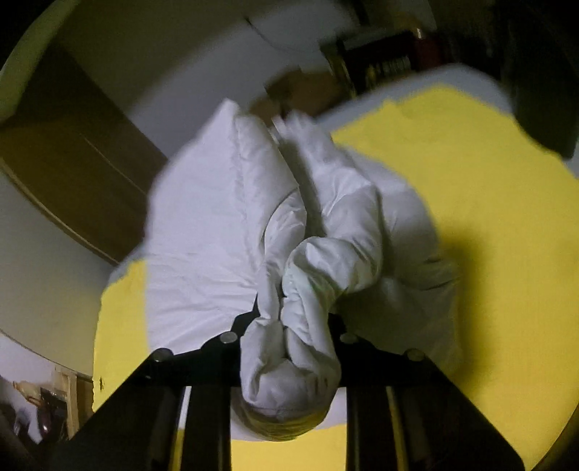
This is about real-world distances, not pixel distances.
### Measure the spot at pixel (324, 351) to the spot at pixel (253, 50), straight line.
It's about 171.6 centimetres.

### From this vantage point, how far off is the spot at pixel (324, 351)?
I'd say 6.9 centimetres.

### depth of the spot at pixel (184, 72)
Maybe 111.3 centimetres.

### depth check: the spot at pixel (314, 317) vs the spot at pixel (253, 50), which is farther
The farther one is the spot at pixel (253, 50).

### Give an estimate of the distance between the spot at pixel (184, 72) and the spot at pixel (314, 317).
Straight line: 175.8 centimetres.

